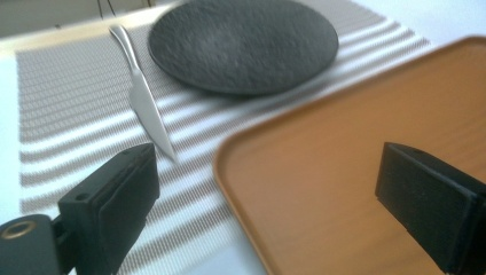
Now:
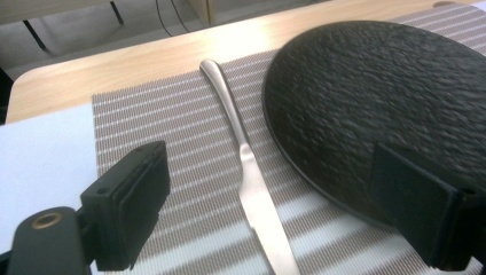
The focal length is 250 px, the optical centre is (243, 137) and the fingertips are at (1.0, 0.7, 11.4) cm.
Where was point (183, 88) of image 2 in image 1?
[95, 43]
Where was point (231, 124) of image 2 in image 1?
[129, 59]
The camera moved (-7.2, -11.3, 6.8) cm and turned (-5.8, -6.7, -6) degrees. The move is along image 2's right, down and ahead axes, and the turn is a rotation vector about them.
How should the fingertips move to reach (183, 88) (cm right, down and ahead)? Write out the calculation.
Match in image 1: (95, 43)
Lens distortion: small
Without the rotation = (95, 43) rotated by (5.8, 6.7, 6) degrees = (138, 6)
Parallax in y = 6 - 88 = -82 px
Pixels from centre = 6 - 137 = -131 px
Depth = (focal length * move down - pixels from centre * move ahead) / parallax = (250 * (-11.3) - (-131) * 6.8) / (-82) = (-2825 - (-890.8)) / (-82) = -1934.2 / (-82) = 23.6 cm
Right of the camera = (x - centre x) * depth / focal length = (183 - 243) * 23.6 / 250 = -5.7 cm
Down from the camera = (y - centre y) * depth / focal length = (88 - 137) * 23.6 / 250 = -4.6 cm
Offset = (right, down, depth) - fingertips = (-5.7, -4.6, 23.6) - (1.0, 0.7, 11.4) = (-6.7, -5.3, 12.2) cm
Between the fingers? no
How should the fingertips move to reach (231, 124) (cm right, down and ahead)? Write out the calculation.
Match in image 1: (129, 59)
Lens distortion: small
Without the rotation = (129, 59) rotated by (5.8, 6.7, 6) degrees = (169, 24)
Parallax in y = 24 - 124 = -100 px
Pixels from centre = 24 - 137 = -113 px
Depth = (focal length * move down - pixels from centre * move ahead) / parallax = (250 * (-11.3) - (-113) * 6.8) / (-100) = (-2825 - (-768.4)) / (-100) = -2056.6 / (-100) = 20.6 cm
Right of the camera = (x - centre x) * depth / focal length = (231 - 243) * 20.6 / 250 = -1.0 cm
Down from the camera = (y - centre y) * depth / focal length = (124 - 137) * 20.6 / 250 = -1.1 cm
Offset = (right, down, depth) - fingertips = (-1.0, -1.1, 20.6) - (1.0, 0.7, 11.4) = (-2.0, -1.8, 9.2) cm
Between the fingers? no
